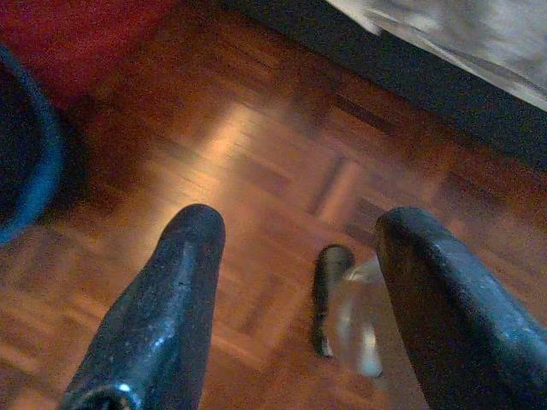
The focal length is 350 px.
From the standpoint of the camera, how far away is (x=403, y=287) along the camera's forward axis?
8.6 cm

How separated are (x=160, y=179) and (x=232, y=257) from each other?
190 mm

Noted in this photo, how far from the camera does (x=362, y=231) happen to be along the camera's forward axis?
62.7 cm

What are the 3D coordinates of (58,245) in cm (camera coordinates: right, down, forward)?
(-38.0, 7.6, 60.8)

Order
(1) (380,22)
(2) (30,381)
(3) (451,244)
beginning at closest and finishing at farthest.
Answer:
(3) (451,244)
(1) (380,22)
(2) (30,381)

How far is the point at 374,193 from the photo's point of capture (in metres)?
0.629

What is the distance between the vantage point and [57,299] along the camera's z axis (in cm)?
60.3

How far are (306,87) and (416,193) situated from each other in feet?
0.927

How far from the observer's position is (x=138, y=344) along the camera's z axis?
2.14 inches

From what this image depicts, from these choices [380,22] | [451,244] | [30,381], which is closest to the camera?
[451,244]

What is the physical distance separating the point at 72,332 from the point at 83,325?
22mm

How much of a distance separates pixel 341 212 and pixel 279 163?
5.63 inches

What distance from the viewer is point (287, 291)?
617 millimetres

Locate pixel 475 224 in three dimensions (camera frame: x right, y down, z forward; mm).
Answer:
(381, 40, 636)

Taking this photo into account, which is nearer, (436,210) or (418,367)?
(418,367)

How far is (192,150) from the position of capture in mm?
615

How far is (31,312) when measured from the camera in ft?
1.970

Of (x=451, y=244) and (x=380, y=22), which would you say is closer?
(x=451, y=244)

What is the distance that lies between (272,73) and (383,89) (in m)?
0.208

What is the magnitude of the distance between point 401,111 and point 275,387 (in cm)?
55.7

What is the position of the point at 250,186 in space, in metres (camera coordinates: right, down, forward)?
(-0.039, -0.030, 0.619)

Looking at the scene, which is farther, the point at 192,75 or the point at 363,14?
the point at 192,75

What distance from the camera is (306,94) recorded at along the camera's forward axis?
62.6 centimetres
